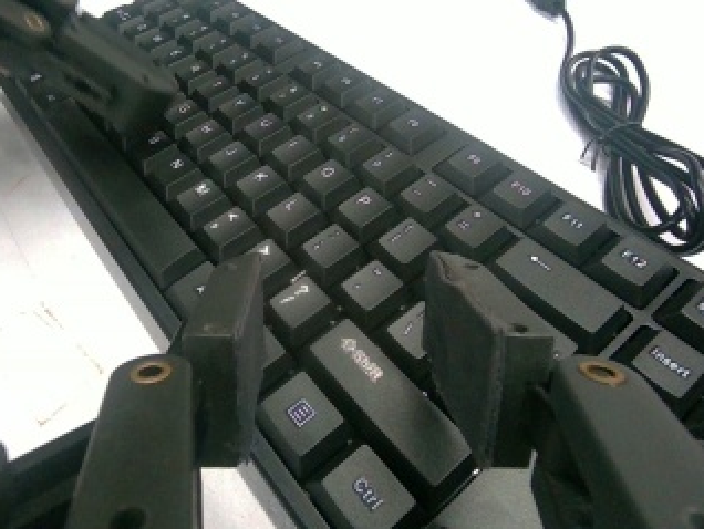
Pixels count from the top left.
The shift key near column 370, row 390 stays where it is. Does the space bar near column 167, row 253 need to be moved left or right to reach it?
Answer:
right
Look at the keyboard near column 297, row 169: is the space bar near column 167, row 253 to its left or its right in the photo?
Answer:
left
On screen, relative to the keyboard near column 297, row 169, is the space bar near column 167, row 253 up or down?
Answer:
down
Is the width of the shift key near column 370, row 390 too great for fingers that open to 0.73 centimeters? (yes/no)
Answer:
yes
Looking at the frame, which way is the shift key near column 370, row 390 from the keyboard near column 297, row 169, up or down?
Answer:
down
